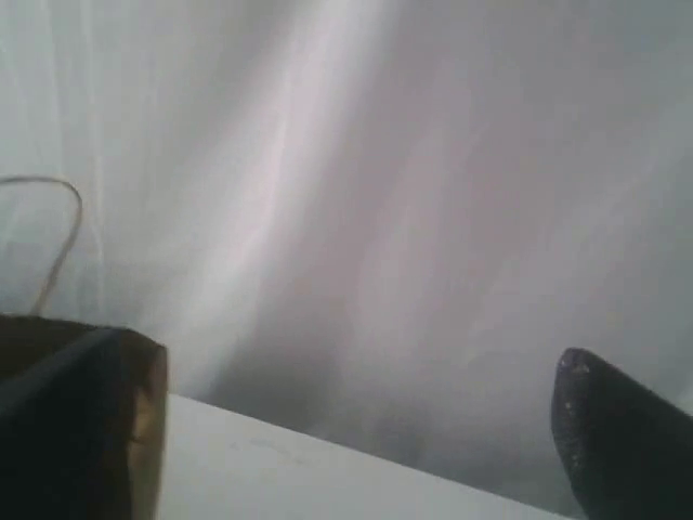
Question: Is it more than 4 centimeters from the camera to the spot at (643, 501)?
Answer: Yes

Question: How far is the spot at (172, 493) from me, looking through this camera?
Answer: 0.484 meters

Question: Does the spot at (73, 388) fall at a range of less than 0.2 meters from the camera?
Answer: Yes

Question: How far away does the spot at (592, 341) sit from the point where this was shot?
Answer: 0.525 meters

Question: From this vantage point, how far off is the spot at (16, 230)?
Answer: 0.654 meters

